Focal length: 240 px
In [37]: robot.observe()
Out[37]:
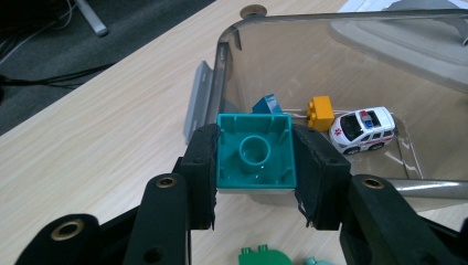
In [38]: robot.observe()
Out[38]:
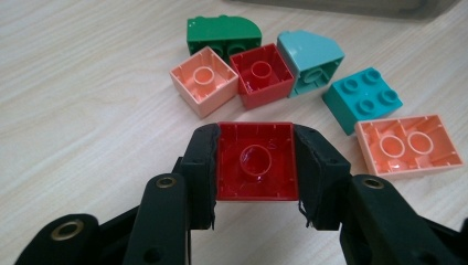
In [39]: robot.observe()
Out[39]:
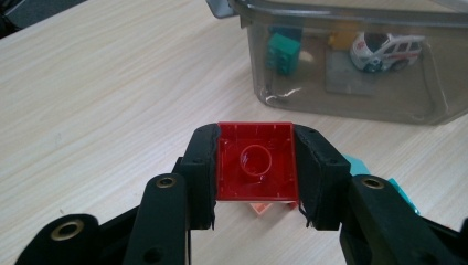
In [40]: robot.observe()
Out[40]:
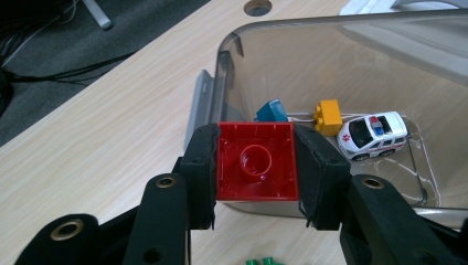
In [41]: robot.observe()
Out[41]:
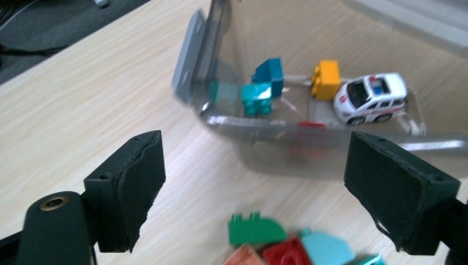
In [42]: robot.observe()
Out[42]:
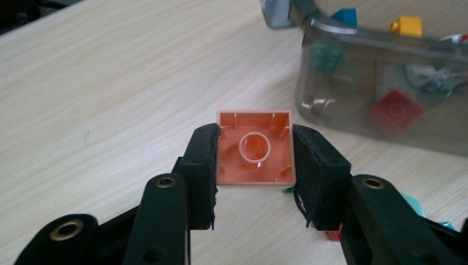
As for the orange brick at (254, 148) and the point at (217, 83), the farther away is the point at (217, 83).
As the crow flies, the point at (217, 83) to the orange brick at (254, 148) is 168 millimeters.
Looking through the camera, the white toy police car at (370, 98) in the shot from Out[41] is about 232 millimeters away.
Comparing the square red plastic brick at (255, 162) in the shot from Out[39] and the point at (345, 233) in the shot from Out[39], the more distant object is the square red plastic brick at (255, 162) in the shot from Out[39].
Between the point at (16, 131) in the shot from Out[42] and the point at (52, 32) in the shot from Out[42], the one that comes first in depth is the point at (16, 131) in the shot from Out[42].
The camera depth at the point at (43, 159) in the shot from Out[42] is 245 millimeters.
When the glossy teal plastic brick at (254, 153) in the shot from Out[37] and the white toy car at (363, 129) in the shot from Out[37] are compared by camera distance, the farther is the white toy car.
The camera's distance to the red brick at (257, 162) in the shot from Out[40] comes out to 108 millimeters.
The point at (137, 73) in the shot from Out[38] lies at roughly 180 millimeters from the camera.
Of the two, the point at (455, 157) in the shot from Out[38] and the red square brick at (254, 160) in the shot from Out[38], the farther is the point at (455, 157) in the shot from Out[38].
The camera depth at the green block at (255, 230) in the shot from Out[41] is 198 millimeters.
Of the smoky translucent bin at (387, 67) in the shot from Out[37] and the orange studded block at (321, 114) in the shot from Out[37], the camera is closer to the orange studded block.
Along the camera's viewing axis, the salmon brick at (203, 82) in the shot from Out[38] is 157 millimeters out.
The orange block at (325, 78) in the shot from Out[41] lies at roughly 254 millimeters from the camera.
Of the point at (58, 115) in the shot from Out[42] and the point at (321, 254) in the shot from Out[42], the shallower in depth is the point at (321, 254) in the shot from Out[42].
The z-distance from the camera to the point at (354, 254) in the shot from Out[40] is 68 millimeters.
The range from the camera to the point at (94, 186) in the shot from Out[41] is 64 millimeters.
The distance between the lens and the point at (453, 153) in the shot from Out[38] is 128 millimeters.
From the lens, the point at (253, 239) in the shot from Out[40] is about 252 millimeters away.
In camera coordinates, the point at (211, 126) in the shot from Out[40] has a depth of 109 millimeters.
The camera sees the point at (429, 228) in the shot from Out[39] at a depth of 54 millimeters.
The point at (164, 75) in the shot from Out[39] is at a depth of 289 millimeters.
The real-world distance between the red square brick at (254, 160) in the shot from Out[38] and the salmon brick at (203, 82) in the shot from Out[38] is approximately 75 millimeters.
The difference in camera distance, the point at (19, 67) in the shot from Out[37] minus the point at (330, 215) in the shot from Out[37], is 1332 millimeters.
